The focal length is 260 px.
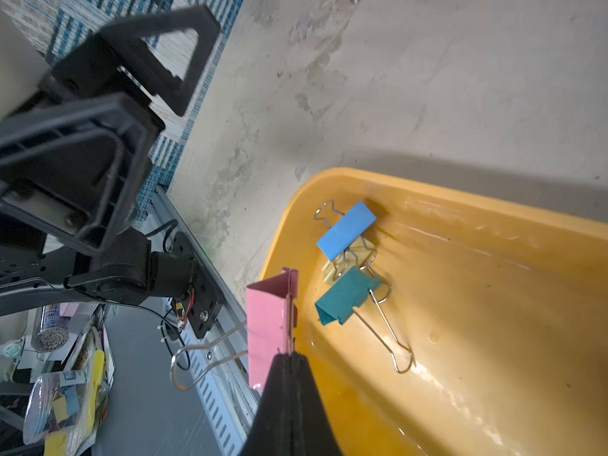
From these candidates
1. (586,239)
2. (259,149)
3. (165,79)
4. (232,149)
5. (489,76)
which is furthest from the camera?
(232,149)

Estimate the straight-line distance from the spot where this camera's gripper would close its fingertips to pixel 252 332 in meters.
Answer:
0.021

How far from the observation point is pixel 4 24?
0.412ft

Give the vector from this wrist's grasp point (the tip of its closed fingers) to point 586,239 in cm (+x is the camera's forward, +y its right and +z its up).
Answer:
(1.7, 12.1, 4.5)

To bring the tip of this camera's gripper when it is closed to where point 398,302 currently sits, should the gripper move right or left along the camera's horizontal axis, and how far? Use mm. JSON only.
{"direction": "right", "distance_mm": 79}

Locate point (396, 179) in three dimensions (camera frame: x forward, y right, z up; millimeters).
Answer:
(161, 56, 28)

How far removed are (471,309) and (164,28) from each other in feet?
0.880

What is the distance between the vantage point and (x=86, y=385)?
0.555 m

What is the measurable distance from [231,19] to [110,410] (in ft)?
2.703

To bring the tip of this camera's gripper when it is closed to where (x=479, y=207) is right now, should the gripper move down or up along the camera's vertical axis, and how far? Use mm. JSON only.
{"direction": "up", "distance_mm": 59}

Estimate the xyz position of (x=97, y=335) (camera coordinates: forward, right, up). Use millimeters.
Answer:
(617, -522, -252)

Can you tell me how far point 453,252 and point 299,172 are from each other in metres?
0.185

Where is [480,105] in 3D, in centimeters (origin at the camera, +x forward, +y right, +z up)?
(20.3, 13.4, 8.8)

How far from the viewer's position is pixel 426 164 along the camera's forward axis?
220mm

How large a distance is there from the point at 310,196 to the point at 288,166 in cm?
12.7

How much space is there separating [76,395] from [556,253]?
0.825 m

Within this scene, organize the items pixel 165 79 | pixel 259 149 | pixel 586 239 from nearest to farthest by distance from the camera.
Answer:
pixel 586 239
pixel 165 79
pixel 259 149

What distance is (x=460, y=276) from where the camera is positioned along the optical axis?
18.6 centimetres

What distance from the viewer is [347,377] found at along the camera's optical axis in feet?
0.721

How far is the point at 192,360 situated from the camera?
368 mm

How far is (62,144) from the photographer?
3.93 inches

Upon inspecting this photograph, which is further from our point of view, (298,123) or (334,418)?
(298,123)

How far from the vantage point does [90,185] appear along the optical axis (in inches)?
4.67

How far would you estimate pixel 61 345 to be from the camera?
0.628m

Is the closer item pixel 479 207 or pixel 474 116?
pixel 479 207

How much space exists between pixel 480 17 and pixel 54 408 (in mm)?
893
